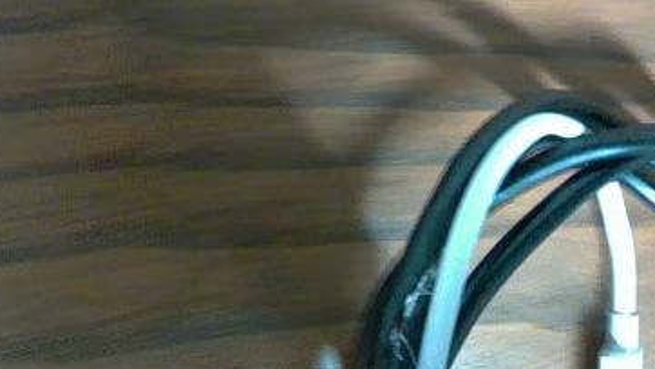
I need to know: is the surface at column 567, row 131 nearer the camera than the surface at column 9, row 107 is? Nope
What's the range from the camera to the surface at column 8, row 290 (inches)? The surface at column 8, row 290 sits about 3.6 inches away.
What's the distance from my viewpoint to the surface at column 496, row 362 (inches)? 4.6 inches or so.
How far apart, point to point, are the surface at column 8, row 290 and the surface at column 442, row 223 (inches)? roughly 2.7 inches
Along the viewing direction, how far away is the surface at column 601, row 245 (inches)? It's 4.7 inches away.
camera to the surface at column 442, row 223 distance pls
Measure in inches. 4.0 inches.
Guess how far the surface at column 319, row 76 is from the lens. Measure in inches. That's 3.9 inches.
